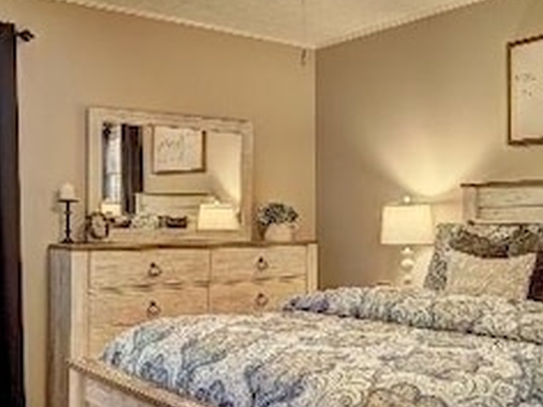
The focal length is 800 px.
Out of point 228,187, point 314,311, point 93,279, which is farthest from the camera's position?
point 228,187

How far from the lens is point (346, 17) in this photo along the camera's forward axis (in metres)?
5.01

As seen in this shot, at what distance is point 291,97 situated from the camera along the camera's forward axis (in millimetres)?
5656

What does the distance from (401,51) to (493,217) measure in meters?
1.35

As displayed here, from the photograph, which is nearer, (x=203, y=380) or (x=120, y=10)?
(x=203, y=380)

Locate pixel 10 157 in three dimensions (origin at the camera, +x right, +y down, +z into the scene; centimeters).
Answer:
(-133, -24, 447)

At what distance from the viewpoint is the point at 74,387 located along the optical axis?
118 inches

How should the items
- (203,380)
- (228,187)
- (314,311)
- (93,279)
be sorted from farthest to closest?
(228,187) > (93,279) > (314,311) > (203,380)

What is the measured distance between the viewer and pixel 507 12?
4264mm

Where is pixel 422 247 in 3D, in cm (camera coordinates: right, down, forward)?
(91, 26, 472)

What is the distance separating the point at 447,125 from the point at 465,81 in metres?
0.28

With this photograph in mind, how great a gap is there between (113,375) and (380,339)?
0.92m

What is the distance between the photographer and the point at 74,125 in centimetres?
483

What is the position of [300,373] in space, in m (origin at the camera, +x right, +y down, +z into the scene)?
(0.08, 0.44, 2.07)

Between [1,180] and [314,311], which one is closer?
[314,311]

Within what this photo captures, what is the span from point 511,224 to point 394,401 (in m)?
2.26

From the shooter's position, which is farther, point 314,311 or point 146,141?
point 146,141

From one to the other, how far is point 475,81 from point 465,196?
67 cm

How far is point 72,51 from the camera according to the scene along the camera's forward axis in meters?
4.82

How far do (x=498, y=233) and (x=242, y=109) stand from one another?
236cm

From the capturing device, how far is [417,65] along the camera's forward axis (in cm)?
487

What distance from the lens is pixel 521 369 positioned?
2.03 meters

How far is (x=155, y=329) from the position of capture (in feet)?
9.40
